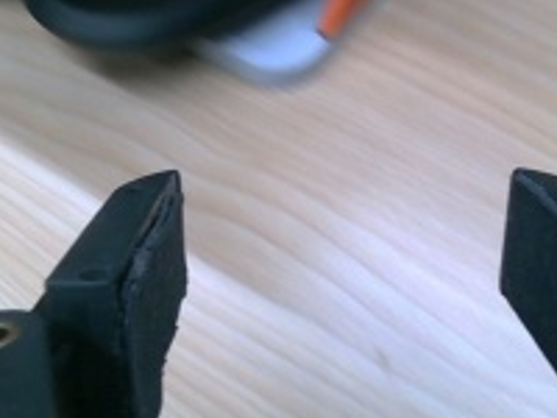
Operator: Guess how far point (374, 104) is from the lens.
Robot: 25.6cm, roughly.
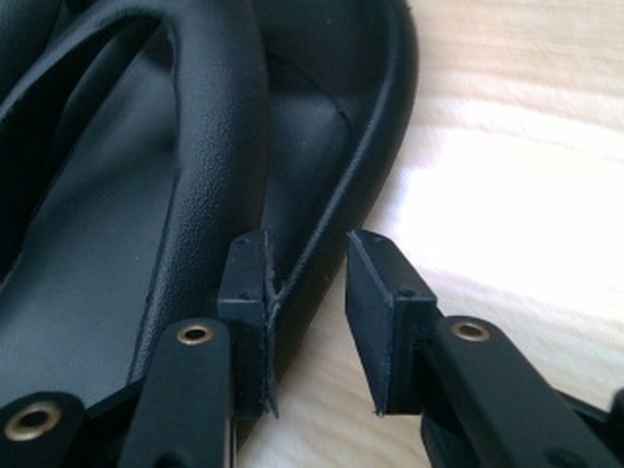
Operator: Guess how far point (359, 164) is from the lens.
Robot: 12.7cm, roughly.
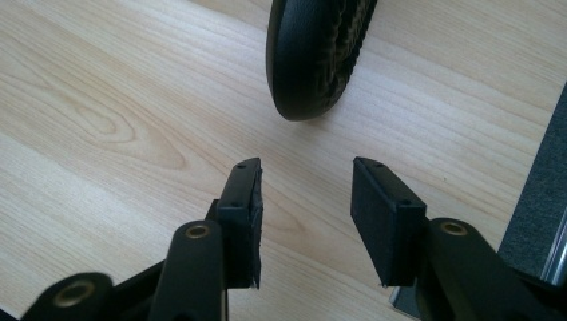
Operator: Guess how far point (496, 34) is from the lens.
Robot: 18.2cm, roughly.
